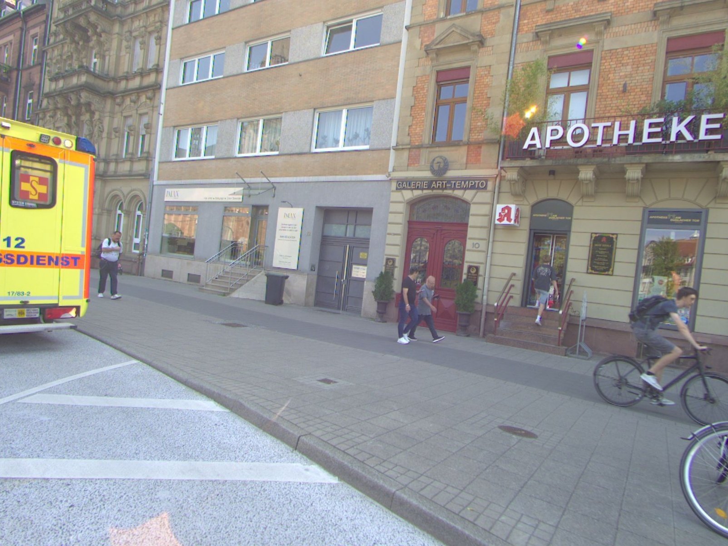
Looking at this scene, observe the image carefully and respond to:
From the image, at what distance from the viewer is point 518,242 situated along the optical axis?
12281 millimetres

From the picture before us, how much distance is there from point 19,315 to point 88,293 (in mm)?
823

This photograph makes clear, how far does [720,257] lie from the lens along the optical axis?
386 inches

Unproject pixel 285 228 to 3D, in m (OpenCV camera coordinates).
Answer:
(-2.99, -1.63, 17.23)

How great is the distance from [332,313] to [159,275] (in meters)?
10.8

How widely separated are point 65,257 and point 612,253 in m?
11.3

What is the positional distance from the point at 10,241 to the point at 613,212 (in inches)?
470

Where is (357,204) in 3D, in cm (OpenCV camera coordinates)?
(-20, -224, 1548)

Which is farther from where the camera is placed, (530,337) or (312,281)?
(312,281)

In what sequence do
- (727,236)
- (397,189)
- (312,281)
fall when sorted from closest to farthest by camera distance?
1. (727,236)
2. (397,189)
3. (312,281)

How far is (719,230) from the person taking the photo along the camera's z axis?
9827 millimetres

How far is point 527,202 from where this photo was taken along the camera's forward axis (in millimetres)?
12206

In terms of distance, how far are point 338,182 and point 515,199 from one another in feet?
21.0

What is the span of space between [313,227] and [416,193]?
4392 millimetres

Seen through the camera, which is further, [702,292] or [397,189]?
[397,189]

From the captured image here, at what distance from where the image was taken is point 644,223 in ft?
34.8

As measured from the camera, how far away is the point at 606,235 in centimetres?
1102

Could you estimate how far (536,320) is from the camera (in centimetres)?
1113

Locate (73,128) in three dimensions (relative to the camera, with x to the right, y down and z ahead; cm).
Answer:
(-1689, -808, 2694)

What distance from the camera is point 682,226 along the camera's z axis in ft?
33.4

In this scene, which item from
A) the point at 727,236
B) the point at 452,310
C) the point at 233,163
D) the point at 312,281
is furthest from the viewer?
the point at 233,163

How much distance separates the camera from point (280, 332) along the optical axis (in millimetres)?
9909

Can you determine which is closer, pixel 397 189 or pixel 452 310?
pixel 452 310
